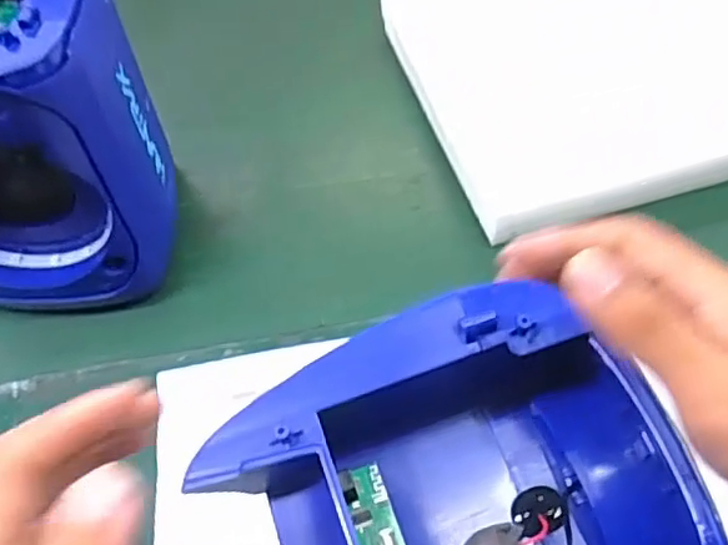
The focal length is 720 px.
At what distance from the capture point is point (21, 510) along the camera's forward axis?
9.04 inches

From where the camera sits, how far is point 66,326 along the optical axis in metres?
0.577

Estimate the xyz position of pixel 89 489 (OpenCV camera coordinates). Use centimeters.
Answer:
(-8.1, 6.5, 22.1)

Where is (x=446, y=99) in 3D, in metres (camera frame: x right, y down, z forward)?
(0.078, -0.160, 0.672)

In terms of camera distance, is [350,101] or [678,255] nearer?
[678,255]

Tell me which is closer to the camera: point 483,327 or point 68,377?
point 483,327

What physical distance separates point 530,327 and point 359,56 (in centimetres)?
52.4

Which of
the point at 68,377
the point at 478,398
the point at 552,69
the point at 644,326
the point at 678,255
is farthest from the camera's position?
the point at 552,69

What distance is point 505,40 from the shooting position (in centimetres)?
71.5

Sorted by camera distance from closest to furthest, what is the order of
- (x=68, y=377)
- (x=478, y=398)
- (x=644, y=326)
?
(x=644, y=326)
(x=478, y=398)
(x=68, y=377)

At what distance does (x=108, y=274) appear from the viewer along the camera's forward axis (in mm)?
548

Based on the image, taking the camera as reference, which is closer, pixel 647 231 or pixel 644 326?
pixel 644 326

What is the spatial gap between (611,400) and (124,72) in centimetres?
38.0

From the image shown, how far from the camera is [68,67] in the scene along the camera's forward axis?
1.420 feet

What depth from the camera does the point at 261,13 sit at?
72.8 cm

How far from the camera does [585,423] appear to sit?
0.289 m

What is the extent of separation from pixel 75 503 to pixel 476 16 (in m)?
0.630

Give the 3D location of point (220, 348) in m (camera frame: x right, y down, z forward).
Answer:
(-0.106, 0.058, 0.552)

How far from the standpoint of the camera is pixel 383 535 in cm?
28.3

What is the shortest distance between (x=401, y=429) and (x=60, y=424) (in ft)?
0.441

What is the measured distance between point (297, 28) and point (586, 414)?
1.832 feet

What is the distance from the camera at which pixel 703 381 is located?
22.6 cm

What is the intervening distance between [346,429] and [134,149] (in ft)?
0.952
